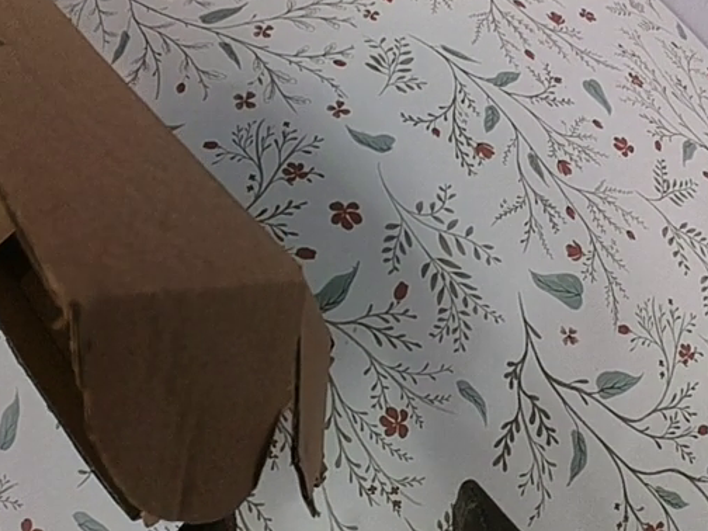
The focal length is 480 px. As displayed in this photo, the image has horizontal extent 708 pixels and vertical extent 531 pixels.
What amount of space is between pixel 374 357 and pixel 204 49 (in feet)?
0.708

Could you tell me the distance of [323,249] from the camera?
9.21 inches

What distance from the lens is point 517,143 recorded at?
0.272 m

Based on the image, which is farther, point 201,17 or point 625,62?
point 625,62

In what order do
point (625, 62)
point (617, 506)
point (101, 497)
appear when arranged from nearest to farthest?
point (101, 497) < point (617, 506) < point (625, 62)

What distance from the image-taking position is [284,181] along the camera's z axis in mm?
245

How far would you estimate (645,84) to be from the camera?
31.4cm

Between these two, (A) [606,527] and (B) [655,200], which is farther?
(B) [655,200]

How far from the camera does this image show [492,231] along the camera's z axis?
0.814ft

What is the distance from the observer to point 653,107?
0.306 metres

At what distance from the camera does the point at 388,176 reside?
25.3 centimetres

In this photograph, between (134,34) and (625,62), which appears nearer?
(134,34)

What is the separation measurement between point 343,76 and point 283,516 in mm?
242

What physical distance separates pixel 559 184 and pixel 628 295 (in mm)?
77

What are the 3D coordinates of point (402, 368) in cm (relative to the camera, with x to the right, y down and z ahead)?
(2.2, 4.7, 21.7)

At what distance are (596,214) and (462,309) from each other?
0.109 metres

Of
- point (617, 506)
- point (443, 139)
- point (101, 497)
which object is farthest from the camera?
point (443, 139)

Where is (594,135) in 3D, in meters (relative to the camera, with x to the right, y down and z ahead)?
(0.161, -0.086, 0.284)

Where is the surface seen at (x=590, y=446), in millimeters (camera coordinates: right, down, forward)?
(120, 91, 211)

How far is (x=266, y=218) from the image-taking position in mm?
237

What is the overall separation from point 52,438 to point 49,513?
0.120 ft

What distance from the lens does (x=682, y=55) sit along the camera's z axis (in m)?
0.342

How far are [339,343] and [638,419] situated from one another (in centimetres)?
16.7
